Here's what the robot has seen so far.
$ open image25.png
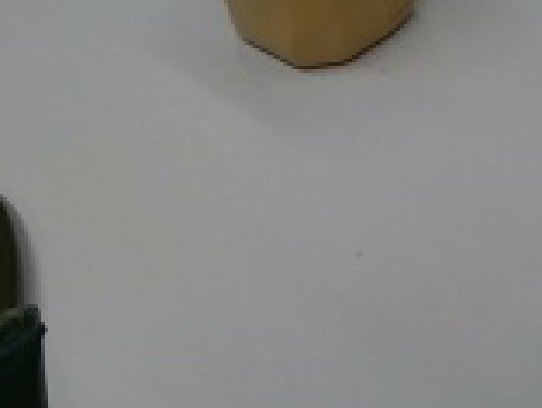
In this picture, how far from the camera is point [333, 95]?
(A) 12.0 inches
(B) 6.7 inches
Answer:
(A)
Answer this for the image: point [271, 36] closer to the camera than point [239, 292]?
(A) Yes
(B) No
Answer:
(B)
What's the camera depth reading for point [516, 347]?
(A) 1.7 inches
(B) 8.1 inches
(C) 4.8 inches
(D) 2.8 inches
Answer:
(B)
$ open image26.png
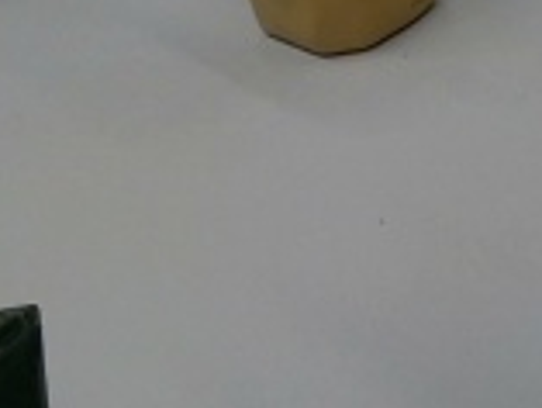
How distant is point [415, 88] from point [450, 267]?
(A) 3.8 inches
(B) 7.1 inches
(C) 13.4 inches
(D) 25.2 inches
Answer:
(A)
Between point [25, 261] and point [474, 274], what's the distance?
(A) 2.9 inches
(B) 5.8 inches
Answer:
(B)
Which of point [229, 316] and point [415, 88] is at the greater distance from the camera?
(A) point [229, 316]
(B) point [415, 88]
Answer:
(B)
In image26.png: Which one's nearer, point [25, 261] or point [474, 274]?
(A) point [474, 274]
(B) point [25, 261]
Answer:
(A)
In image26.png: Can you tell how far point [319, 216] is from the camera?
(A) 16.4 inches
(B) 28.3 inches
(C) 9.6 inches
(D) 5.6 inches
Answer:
(C)
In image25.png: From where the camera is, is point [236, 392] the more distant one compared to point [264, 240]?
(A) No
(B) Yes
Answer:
(A)
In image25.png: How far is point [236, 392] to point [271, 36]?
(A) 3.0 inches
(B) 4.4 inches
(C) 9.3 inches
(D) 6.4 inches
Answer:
(D)
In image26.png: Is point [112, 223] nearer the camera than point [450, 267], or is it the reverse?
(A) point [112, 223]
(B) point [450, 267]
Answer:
(B)
